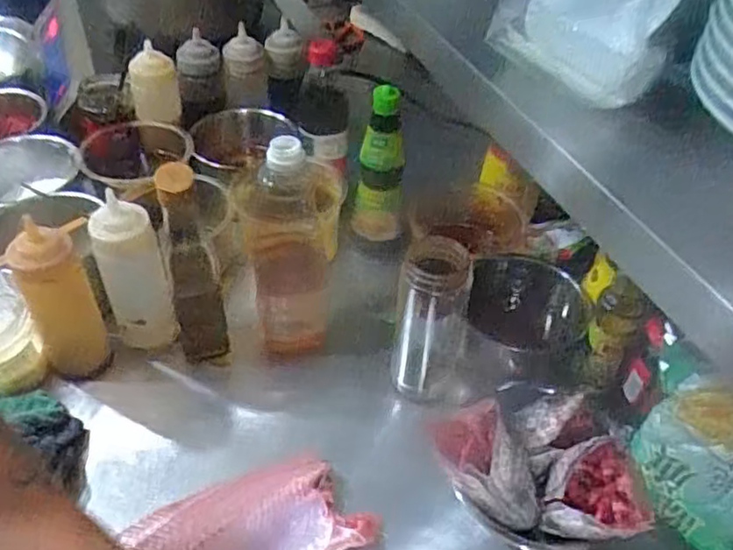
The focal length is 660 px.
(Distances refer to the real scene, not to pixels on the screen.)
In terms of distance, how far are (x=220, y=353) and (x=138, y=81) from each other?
42.2 cm

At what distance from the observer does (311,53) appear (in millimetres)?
843

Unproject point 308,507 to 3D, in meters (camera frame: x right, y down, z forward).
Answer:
(-0.051, 0.203, 0.578)

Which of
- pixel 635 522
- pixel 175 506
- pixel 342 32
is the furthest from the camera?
pixel 342 32

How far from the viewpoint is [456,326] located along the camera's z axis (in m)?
0.638

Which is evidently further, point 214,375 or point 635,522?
point 214,375

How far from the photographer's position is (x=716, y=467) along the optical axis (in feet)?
1.780

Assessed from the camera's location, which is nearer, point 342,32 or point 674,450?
point 674,450

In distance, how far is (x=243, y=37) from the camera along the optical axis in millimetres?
932

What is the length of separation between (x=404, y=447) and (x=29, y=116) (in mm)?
720

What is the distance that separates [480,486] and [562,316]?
222mm

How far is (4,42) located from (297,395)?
0.786m

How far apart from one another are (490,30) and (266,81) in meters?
0.543

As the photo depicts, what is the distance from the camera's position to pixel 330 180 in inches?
32.31

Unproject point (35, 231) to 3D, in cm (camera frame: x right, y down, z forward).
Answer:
(-29.8, -3.9, 59.6)

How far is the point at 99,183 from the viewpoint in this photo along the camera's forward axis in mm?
815

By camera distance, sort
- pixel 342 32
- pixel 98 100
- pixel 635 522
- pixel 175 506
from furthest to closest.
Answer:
1. pixel 342 32
2. pixel 98 100
3. pixel 175 506
4. pixel 635 522

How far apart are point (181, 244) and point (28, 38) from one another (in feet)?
2.143

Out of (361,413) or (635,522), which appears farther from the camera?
(361,413)

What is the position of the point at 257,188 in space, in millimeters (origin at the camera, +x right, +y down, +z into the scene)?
(-134, -106, 814)

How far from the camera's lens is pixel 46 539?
37.3 cm

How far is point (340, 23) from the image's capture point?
142.3cm

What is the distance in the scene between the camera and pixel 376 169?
78.2cm
